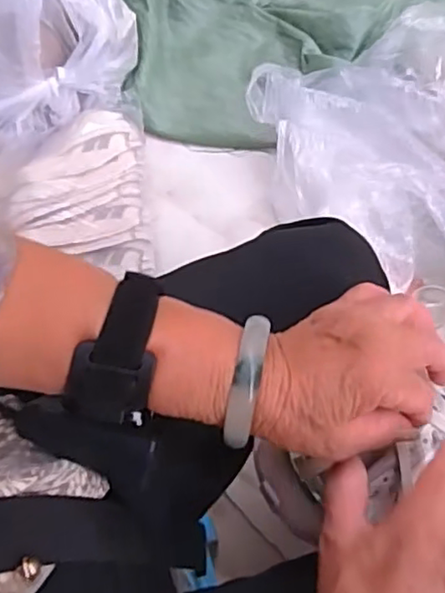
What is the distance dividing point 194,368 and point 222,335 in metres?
0.027

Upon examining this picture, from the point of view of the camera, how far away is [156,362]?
0.966 ft

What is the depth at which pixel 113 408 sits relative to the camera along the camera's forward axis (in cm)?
31.5

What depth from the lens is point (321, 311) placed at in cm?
34.4

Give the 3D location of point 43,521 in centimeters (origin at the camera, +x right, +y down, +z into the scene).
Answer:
(-7.8, 10.0, 30.8)

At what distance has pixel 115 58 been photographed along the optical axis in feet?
2.984

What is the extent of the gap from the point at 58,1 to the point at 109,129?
0.569ft

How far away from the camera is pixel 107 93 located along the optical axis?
0.946 m

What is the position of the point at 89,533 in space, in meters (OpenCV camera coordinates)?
(-0.060, 0.112, 0.323)

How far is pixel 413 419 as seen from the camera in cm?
34.1

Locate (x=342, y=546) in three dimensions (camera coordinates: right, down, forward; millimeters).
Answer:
(58, 116, 293)

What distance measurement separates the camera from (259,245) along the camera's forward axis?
0.446 metres

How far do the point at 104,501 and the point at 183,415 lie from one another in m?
0.073

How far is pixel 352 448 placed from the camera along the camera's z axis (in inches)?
12.32

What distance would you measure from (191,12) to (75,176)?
464 millimetres

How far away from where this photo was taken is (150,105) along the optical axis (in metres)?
0.984
